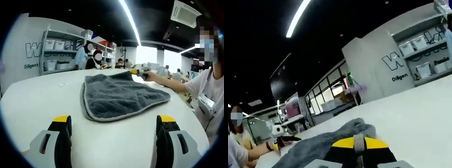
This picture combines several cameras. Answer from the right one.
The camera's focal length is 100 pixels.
Work out which of the point at column 347, row 84 and the towel at column 316, row 149 is closer to the camera.
The towel at column 316, row 149.
Check: the point at column 360, row 144 nearer than 0.47 feet to camera? Reply YES or NO.
YES.
Find the depth of the point at column 424, row 53.
5.3 feet.
Please tell me the depth of the point at column 433, row 110 as seen from the camera.
0.6 feet.
Tell me how far it is between the point at column 383, row 62 and the towel at column 316, row 149.
8.9 feet.
I want to know how far the point at column 433, row 110 is from the point at column 424, row 53.
8.0 feet.
For this image, determine the depth of the point at column 383, row 62.
8.1 feet.
